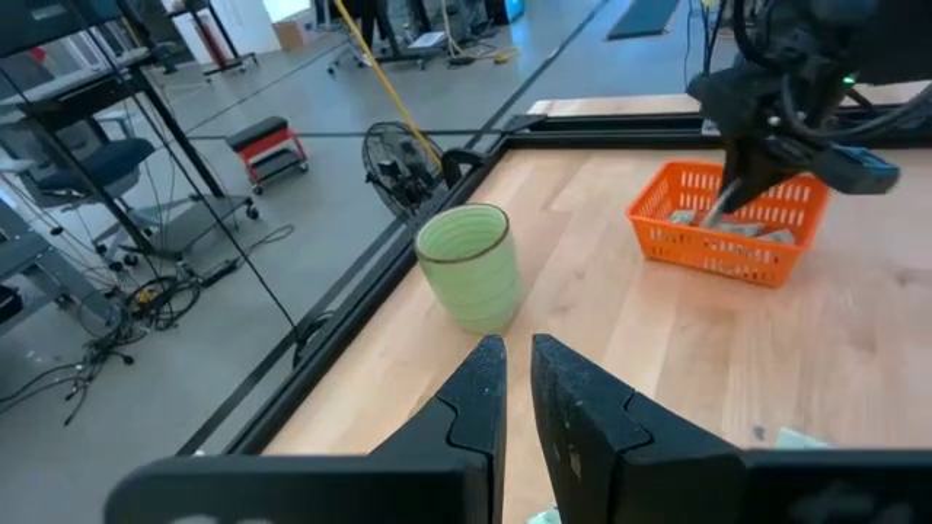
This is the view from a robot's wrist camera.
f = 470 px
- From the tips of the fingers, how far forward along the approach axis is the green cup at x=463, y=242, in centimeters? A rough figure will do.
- About 34cm.
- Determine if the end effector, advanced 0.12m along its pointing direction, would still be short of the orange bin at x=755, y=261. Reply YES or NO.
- YES.
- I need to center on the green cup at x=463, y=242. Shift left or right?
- From what I can see, left.
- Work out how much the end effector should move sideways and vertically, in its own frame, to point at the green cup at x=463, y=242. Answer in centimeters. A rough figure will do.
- To line the gripper up with the green cup at x=463, y=242 in its own frame, it should move 2cm to the left and 8cm down.
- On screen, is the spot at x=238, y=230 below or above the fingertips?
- The spot at x=238, y=230 appears above the fingertips in the image.
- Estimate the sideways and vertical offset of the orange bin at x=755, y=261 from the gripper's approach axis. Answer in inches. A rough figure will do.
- The gripper should go 9in to the right and 3in down.
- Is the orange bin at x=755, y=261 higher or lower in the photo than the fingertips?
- The orange bin at x=755, y=261 is higher in the photo.
